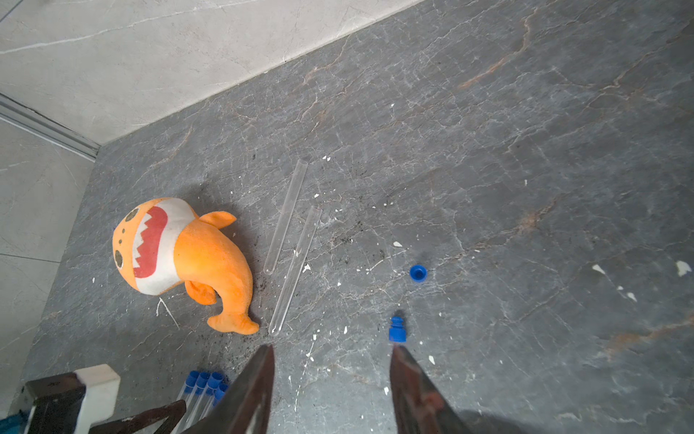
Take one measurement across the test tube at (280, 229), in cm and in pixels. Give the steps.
Actual size ≈ 15.5 cm
Edge pixels: (266, 274), (303, 160)
Size in pixels = √((303 - 266)² + (274 - 160)²) = 120 px
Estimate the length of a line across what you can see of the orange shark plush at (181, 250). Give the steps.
Actual size ≈ 18.6 cm
Edge pixels: (121, 221), (252, 286)
Size in pixels = √((252 - 121)² + (286 - 221)²) = 146 px
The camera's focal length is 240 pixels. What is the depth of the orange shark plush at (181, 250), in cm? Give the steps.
Depth = focal length × actual size / size in pixels = 240 × 18.6 / 146 = 30.6 cm
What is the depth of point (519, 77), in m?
0.268
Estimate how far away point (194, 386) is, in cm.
29.8
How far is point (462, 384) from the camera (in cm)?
20.7
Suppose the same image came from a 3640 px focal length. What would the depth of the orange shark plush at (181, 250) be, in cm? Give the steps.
Depth = focal length × actual size / size in pixels = 3640 × 18.6 / 146 = 463.7 cm
